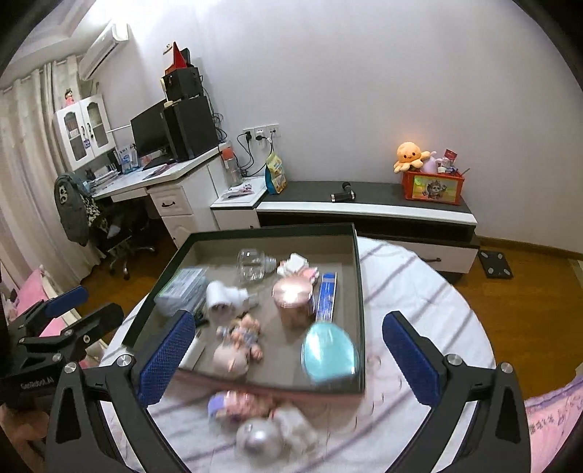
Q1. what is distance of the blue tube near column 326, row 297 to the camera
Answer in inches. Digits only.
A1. 11

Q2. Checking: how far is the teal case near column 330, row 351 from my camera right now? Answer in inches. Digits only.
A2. 8

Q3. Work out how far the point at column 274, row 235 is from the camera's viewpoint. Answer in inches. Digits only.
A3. 14

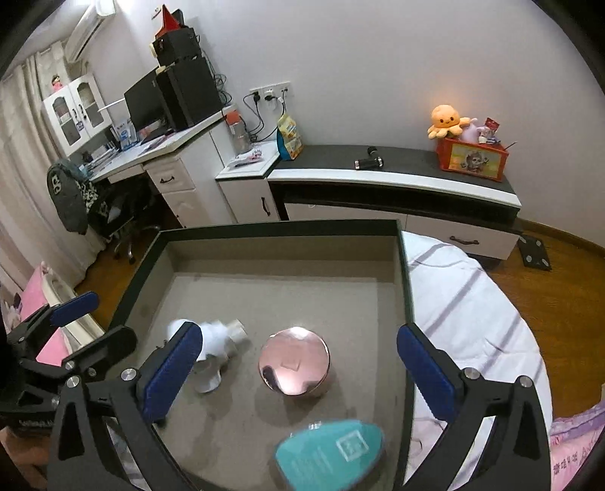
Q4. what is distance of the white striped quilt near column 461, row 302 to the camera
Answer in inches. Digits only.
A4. 7

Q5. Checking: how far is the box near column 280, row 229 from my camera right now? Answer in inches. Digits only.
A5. 9

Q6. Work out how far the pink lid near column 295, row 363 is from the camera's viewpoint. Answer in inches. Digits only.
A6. 5

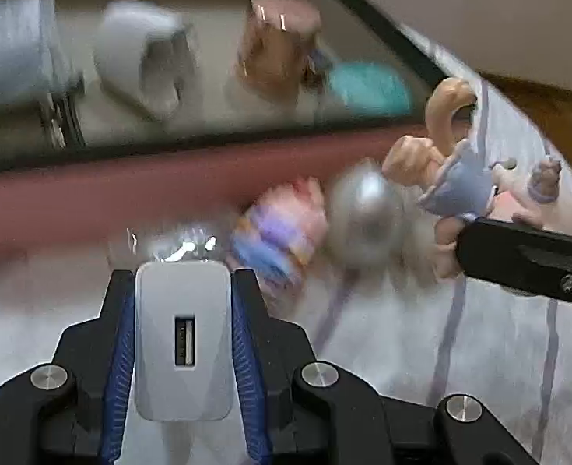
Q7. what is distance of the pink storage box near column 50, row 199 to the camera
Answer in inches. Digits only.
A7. 7

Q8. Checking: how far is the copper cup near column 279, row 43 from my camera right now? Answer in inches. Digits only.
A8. 11

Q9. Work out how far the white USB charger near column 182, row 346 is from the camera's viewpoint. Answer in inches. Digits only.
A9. 4

